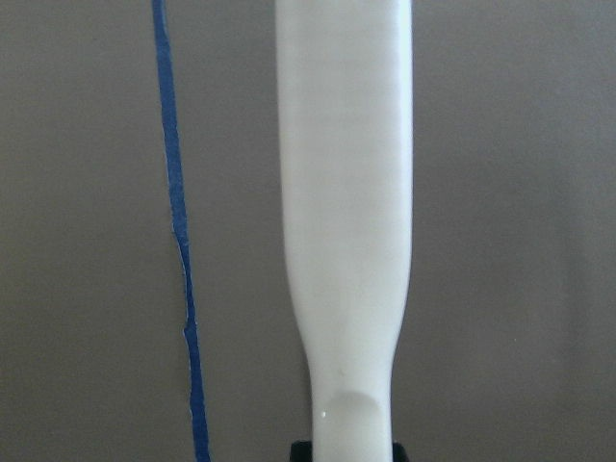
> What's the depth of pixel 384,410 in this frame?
0.111 metres
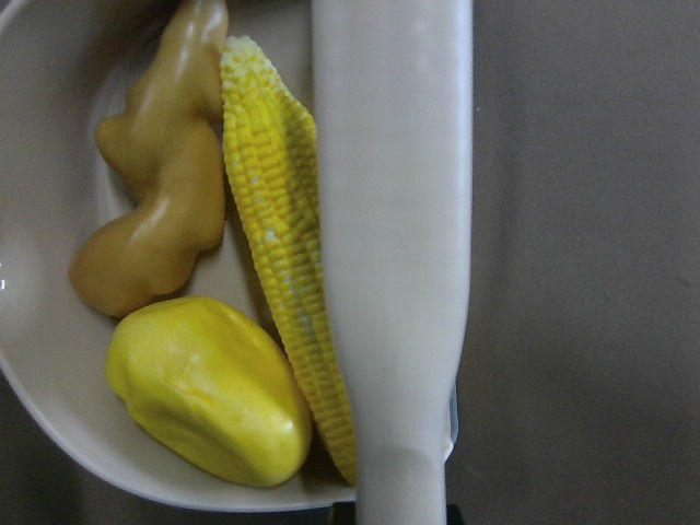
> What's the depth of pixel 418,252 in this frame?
0.104 metres
